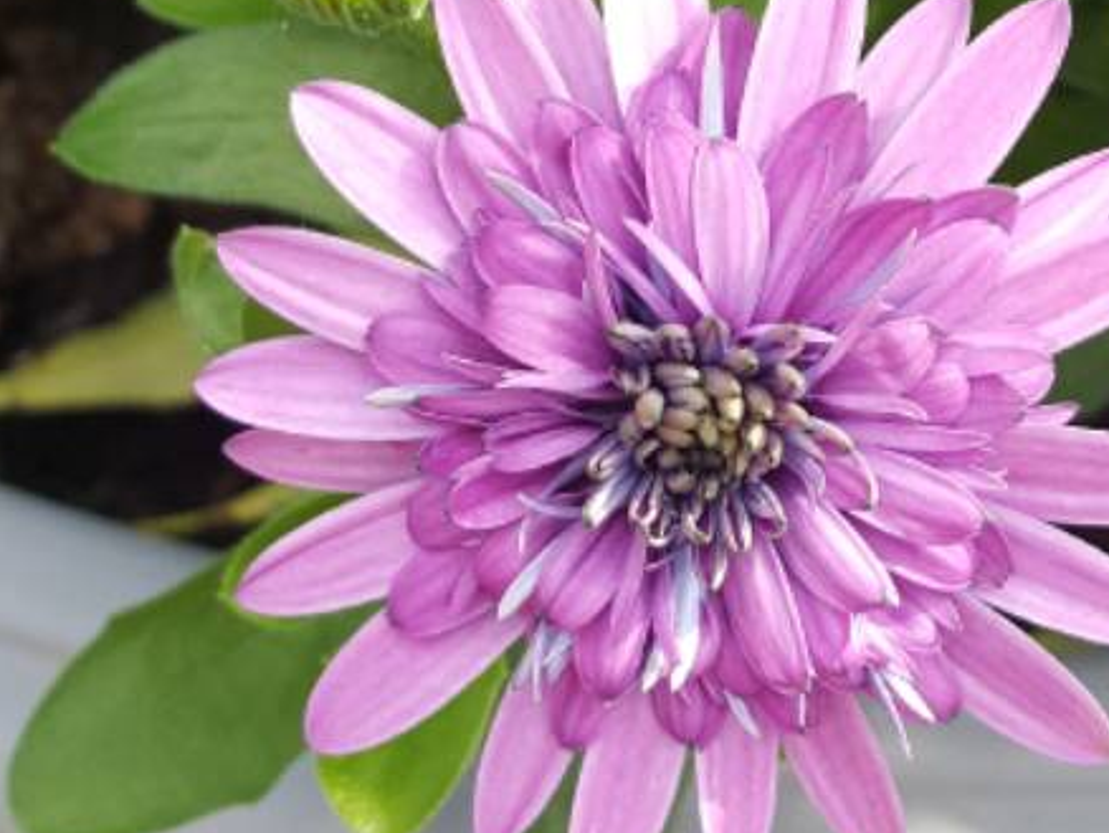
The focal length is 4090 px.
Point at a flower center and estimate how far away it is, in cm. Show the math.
Location: (700, 431)
Opposite edges: (649, 543), (768, 325)
Size in the image = sqrt((768 - 649)^2 + (543 - 325)^2) = 248 px
Physical size ≈ 1.4 cm
Distance = focal length * physical size / size in the image = 4090 * 1.4 / 248 = 23.1 cm
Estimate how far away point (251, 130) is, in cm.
26.4
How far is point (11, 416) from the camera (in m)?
0.370
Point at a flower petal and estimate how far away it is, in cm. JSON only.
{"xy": [808, 26], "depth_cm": 23.3}
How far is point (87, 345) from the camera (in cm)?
36.7
